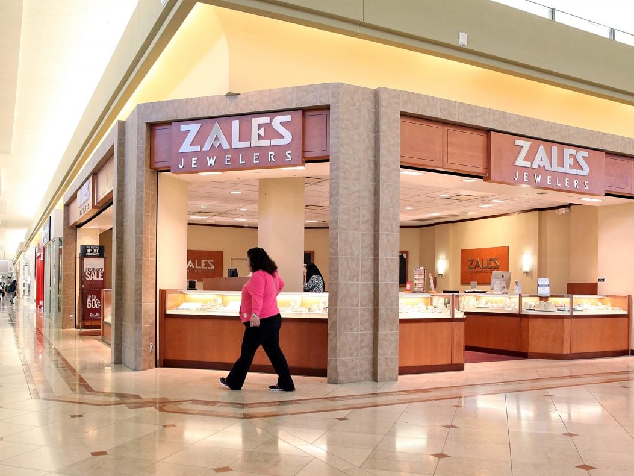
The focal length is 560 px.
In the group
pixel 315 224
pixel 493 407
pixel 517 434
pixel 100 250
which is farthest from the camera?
pixel 315 224

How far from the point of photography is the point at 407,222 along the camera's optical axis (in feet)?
57.3

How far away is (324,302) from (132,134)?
3672mm

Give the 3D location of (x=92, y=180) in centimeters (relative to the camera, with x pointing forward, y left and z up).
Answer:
(1118, 447, 114)

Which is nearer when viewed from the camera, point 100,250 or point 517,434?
point 517,434

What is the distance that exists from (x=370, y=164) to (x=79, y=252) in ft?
36.4

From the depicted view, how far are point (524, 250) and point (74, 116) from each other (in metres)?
11.3

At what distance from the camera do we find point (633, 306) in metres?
9.84

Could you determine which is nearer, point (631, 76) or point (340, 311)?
point (340, 311)

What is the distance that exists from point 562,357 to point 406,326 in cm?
350

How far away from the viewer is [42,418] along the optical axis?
5066 mm

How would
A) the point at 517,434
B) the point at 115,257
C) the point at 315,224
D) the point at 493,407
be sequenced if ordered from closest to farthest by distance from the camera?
the point at 517,434
the point at 493,407
the point at 115,257
the point at 315,224

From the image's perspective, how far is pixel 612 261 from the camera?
33.4ft

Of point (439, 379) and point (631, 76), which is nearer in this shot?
point (439, 379)

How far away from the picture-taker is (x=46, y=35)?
8.37 metres

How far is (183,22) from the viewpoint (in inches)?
276

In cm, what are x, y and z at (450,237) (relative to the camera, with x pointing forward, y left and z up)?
(1707, -411, 1)

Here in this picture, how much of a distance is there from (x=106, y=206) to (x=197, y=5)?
5271mm

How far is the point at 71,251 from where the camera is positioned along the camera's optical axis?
1628 cm

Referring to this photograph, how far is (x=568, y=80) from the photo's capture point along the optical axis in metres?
8.62

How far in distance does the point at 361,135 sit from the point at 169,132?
107 inches

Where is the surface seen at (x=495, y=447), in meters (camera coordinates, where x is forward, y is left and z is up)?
(4.21, -1.36, -1.59)

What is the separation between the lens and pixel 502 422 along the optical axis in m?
4.98
